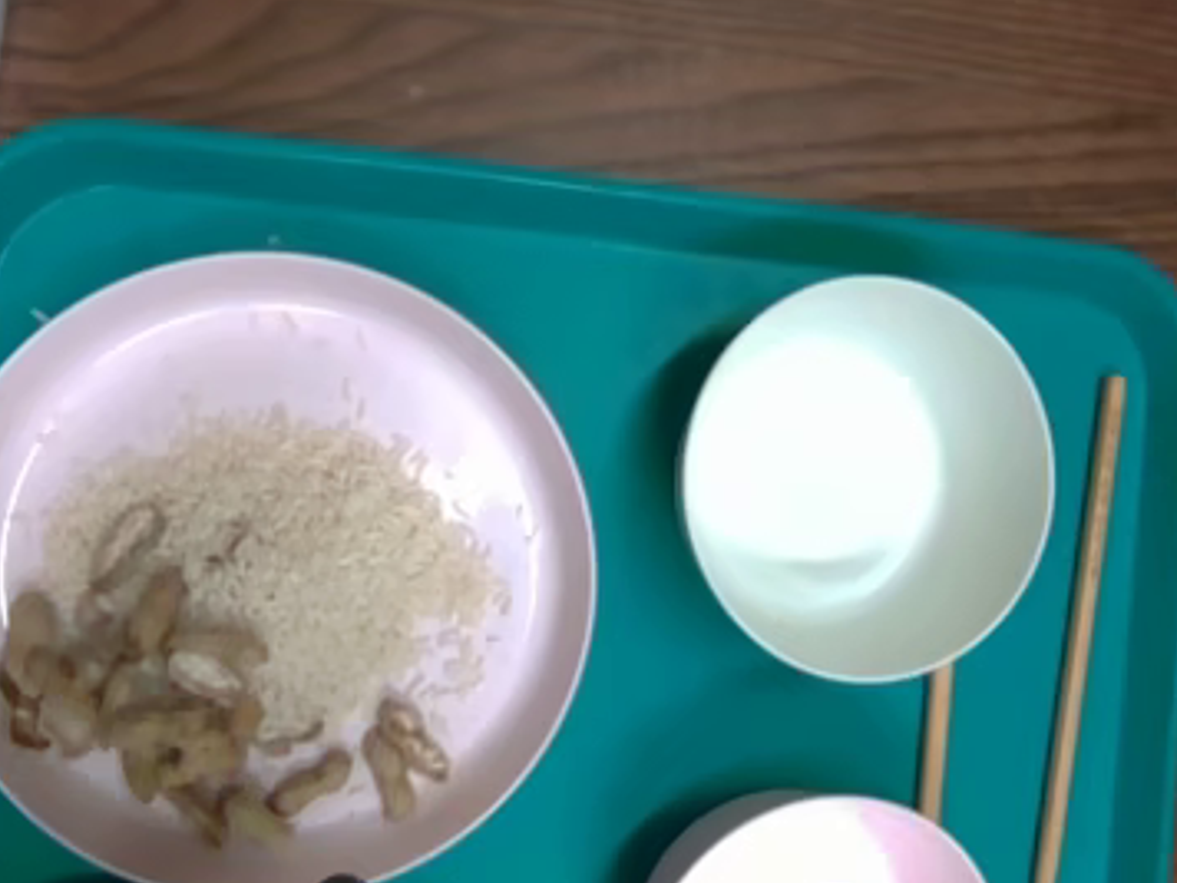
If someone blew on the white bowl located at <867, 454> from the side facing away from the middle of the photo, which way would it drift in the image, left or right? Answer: Left
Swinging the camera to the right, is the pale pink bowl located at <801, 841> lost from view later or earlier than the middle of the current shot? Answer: Later
